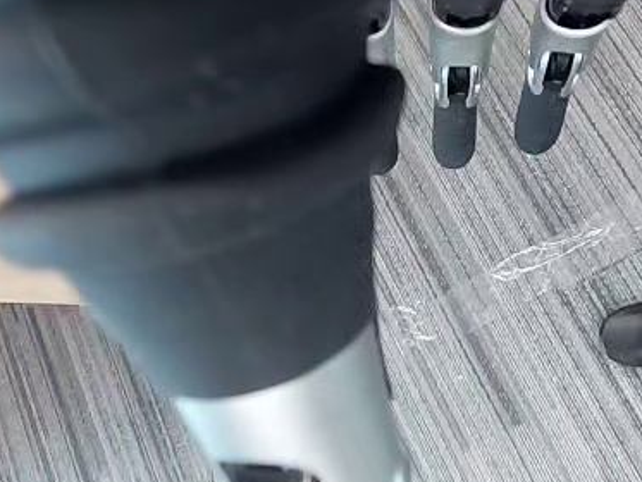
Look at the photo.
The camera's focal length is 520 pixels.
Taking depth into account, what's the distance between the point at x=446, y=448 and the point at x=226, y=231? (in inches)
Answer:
24.1
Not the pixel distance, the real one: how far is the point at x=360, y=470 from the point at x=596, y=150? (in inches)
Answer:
23.1
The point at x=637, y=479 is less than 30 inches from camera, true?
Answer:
yes
